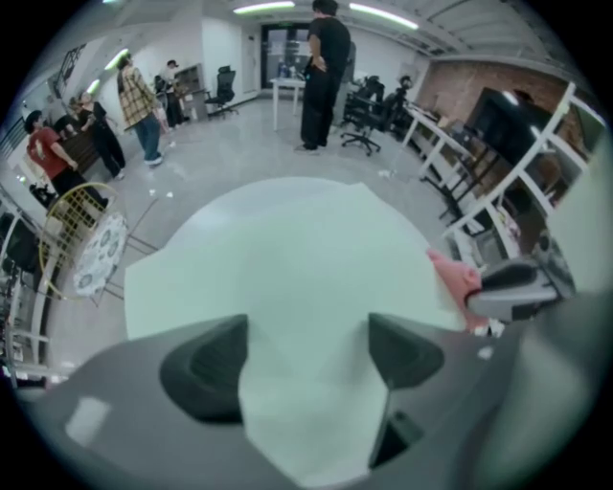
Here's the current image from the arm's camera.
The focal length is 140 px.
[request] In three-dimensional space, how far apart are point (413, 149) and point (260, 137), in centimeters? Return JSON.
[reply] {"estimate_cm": 311.3}
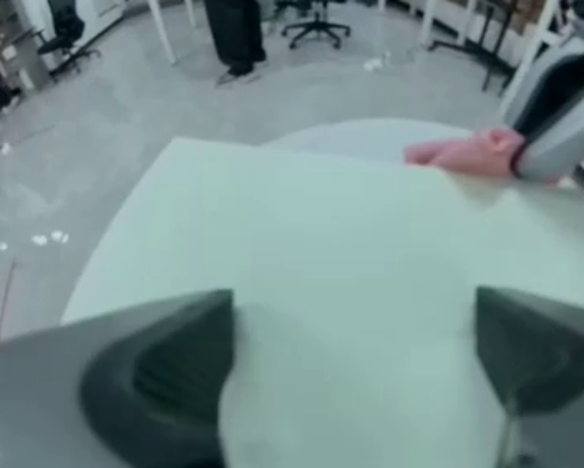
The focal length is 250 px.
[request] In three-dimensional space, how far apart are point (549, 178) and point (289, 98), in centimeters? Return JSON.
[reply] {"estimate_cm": 147.9}
